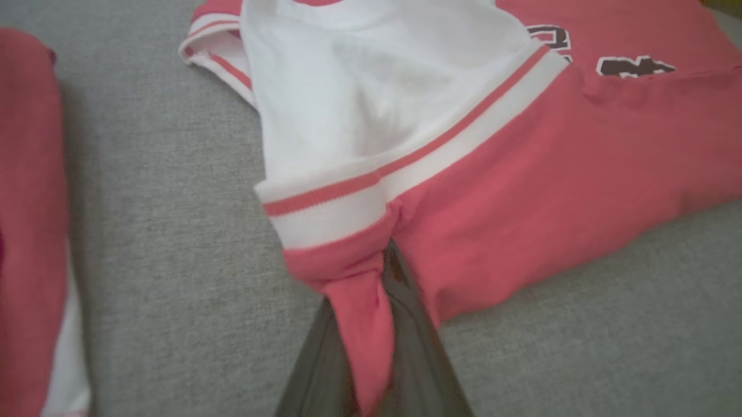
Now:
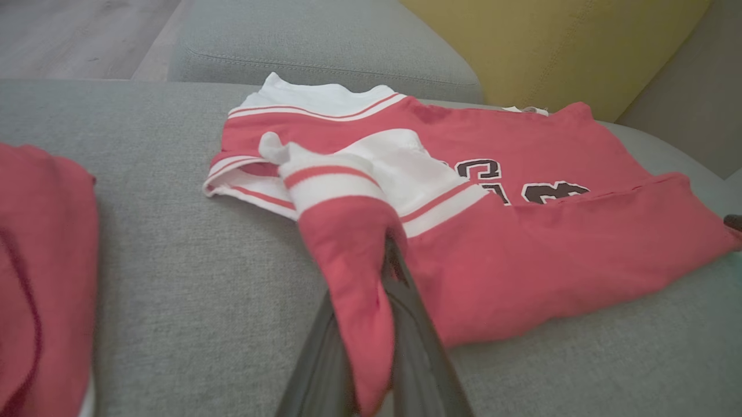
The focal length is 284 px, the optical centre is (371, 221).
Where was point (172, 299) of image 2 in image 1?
[165, 193]
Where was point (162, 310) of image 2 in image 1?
[153, 206]
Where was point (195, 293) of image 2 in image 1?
[192, 186]
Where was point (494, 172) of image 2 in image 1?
[561, 42]
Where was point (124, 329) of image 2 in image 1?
[111, 229]
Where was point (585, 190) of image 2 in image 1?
[672, 69]
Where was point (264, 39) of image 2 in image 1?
out of view
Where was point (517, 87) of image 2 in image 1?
out of view
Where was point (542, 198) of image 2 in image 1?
[622, 75]
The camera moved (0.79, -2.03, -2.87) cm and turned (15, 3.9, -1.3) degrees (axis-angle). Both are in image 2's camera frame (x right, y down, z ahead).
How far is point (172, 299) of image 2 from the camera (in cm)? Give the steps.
Same point in image 1: (165, 193)
Lens distortion: small
Corrected for the turn = (165, 193) rotated by (-15, -3.9, 1.3) degrees = (132, 263)
Parallax in x = 132 − 172 = -40 px
Pixels from centre = 132 − 371 = -239 px
Depth = (focal length × move right − pixels from centre × move ahead) / parallax = (284 × 0.79 − (-239) × (-2.87)) / (-40) = (224.36 − 685.93) / (-40) = -461.57 / (-40) = 11.5 cm
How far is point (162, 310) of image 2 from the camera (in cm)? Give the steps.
Same point in image 1: (153, 206)
Lens distortion: small
Corrected for the turn = (153, 206) rotated by (-15, -3.9, 1.3) degrees = (115, 277)
Parallax in x = 115 − 162 = -47 px
Pixels from centre = 115 − 371 = -256 px
Depth = (focal length × move right − pixels from centre × move ahead) / parallax = (284 × 0.79 − (-256) × (-2.87)) / (-47) = (224.36 − 734.72) / (-47) = -510.36 / (-47) = 10.9 cm
